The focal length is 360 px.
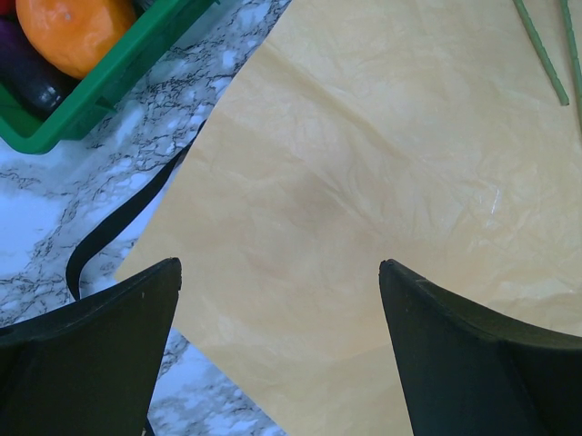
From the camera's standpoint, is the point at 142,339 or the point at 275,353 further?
the point at 275,353

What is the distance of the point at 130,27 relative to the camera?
26.4cm

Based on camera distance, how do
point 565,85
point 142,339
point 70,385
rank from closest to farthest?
1. point 70,385
2. point 142,339
3. point 565,85

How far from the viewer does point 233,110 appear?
304 mm

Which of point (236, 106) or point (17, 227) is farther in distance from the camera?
point (17, 227)

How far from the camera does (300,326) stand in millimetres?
317

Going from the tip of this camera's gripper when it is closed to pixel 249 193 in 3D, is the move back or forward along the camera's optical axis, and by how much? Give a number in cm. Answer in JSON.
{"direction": "forward", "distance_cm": 16.2}

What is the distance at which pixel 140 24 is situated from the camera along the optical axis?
0.242 metres

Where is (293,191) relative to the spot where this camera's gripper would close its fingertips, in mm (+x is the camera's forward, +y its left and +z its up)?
(159, -6, 46)

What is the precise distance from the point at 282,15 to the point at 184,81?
99mm

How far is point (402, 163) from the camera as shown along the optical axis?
0.302 m

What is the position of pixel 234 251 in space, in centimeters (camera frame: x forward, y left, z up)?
(31.7, 5.3, -2.6)

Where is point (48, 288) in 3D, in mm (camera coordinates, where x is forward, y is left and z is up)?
(337, 234, -63)

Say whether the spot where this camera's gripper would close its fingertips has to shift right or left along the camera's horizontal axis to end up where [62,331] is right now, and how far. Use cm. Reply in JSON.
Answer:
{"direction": "left", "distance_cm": 4.3}

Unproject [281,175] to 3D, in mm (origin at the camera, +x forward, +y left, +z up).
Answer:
(308, 10, 40)

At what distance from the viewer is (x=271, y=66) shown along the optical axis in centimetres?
29.8

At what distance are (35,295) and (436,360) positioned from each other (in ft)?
1.244

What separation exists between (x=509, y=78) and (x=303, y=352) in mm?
291

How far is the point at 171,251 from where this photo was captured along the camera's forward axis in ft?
1.060

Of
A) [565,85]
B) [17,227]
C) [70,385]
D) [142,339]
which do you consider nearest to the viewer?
[70,385]

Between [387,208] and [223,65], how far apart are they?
0.613 feet

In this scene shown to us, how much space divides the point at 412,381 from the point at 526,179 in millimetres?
261

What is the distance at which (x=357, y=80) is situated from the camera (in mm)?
294

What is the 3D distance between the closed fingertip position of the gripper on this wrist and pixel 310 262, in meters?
0.165

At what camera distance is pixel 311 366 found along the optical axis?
0.317 metres

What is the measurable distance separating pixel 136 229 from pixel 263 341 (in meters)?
0.154

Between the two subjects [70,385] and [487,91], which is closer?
[70,385]
